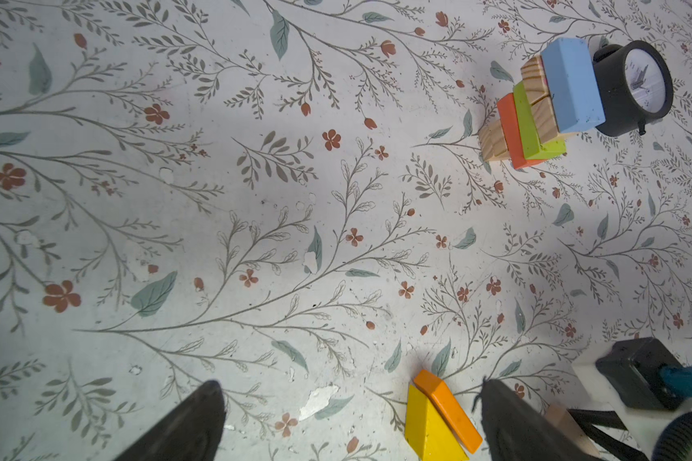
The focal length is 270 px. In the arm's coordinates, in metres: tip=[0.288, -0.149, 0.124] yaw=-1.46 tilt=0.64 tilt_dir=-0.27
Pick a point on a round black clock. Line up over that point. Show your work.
Round black clock: at (631, 68)
Spot straight below the gripper: (310, 331)
Offset right in the picture ~ 0.357 m
Offset up in the picture ~ 0.258 m
Picture right, in the arm's axes = (cos(yaw), sin(yaw)) = (cos(-1.46), sin(-1.46)) = (0.111, -0.994)
Picture up, in the arm's axes = (-sin(yaw), cos(yaw)) = (0.994, 0.111)
Move = offset right * picture right + offset up * picture up = 0.357 * (0.111, -0.994) + 0.258 * (0.994, 0.111) = (0.296, -0.326) m
Goal = tip + move = (0.288, -0.149) + (0.296, -0.326) = (0.584, -0.475) m
Length of the move = sqrt(0.296**2 + (-0.326)**2) = 0.440 m
Lined up before the move (within 0.02 m)? 0.440 >= 0.02, so no
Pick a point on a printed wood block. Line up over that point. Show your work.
Printed wood block: at (534, 75)
Spot straight below the gripper: (310, 331)
Offset right in the picture ~ 0.161 m
Offset up in the picture ~ 0.184 m
Picture right, in the arm's axes = (cos(yaw), sin(yaw)) = (cos(-1.46), sin(-1.46)) = (0.111, -0.994)
Picture up, in the arm's axes = (-sin(yaw), cos(yaw)) = (0.994, 0.111)
Move = offset right * picture right + offset up * picture up = 0.161 * (0.111, -0.994) + 0.184 * (0.994, 0.111) = (0.201, -0.140) m
Goal = tip + move = (0.288, -0.149) + (0.201, -0.140) = (0.489, -0.289) m
Length of the move = sqrt(0.201**2 + (-0.140)**2) = 0.245 m
Lined up before the move (within 0.02 m)? 0.245 >= 0.02, so no
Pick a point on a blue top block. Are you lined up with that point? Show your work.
Blue top block: at (569, 69)
Spot straight below the gripper: (310, 331)
Offset right in the picture ~ 0.169 m
Offset up in the picture ~ 0.174 m
Picture right, in the arm's axes = (cos(yaw), sin(yaw)) = (cos(-1.46), sin(-1.46)) = (0.111, -0.994)
Picture up, in the arm's axes = (-sin(yaw), cos(yaw)) = (0.994, 0.111)
Move = offset right * picture right + offset up * picture up = 0.169 * (0.111, -0.994) + 0.174 * (0.994, 0.111) = (0.192, -0.149) m
Goal = tip + move = (0.288, -0.149) + (0.192, -0.149) = (0.480, -0.298) m
Length of the move = sqrt(0.192**2 + (-0.149)**2) = 0.243 m
Lined up (within 0.02 m)? 0.243 >= 0.02, so no
